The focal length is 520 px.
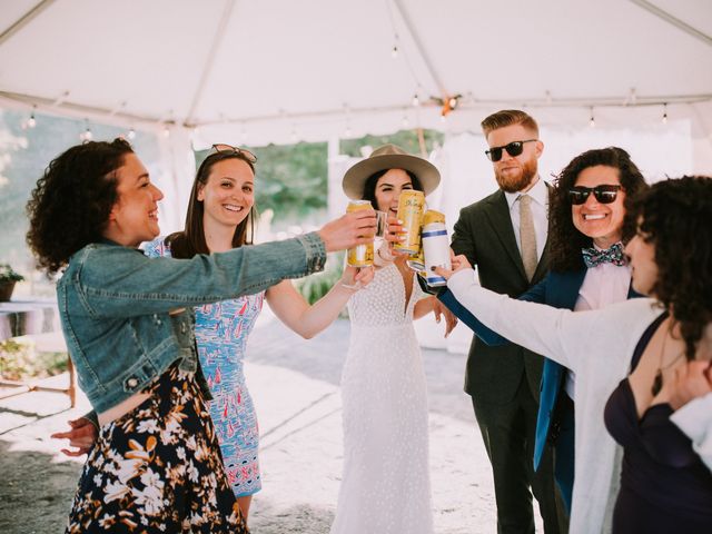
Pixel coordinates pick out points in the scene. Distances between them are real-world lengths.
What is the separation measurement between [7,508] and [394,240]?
9.70ft

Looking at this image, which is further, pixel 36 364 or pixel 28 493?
pixel 36 364

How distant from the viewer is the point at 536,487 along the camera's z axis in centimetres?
228

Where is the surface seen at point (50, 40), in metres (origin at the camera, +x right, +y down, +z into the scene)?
(-2.29, -1.70, 3.91)

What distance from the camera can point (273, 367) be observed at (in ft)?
20.7

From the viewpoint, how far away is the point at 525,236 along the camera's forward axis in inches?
96.7

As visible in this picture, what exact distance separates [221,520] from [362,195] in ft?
6.23

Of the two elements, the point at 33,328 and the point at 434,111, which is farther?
the point at 434,111

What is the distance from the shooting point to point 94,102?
4.93 m

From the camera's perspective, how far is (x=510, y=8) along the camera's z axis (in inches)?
146

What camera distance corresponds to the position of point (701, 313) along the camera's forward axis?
1062 mm

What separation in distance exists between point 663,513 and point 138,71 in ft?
16.2

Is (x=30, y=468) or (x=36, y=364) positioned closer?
(x=30, y=468)

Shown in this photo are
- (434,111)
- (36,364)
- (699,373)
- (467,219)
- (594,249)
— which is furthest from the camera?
(36,364)

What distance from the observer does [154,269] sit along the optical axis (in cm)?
113

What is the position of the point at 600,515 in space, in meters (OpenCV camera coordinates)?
(0.63, 0.64, 1.35)

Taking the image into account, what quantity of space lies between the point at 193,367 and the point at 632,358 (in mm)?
1098

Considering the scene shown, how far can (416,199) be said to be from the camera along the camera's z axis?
1719 millimetres

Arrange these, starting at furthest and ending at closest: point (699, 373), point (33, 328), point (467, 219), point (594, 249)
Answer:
point (33, 328)
point (467, 219)
point (594, 249)
point (699, 373)

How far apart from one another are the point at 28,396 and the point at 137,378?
4.94 m

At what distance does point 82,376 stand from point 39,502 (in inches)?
102

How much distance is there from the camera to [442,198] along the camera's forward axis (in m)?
6.70

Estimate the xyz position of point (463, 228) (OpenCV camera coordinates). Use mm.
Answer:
(533, -190, 2582)
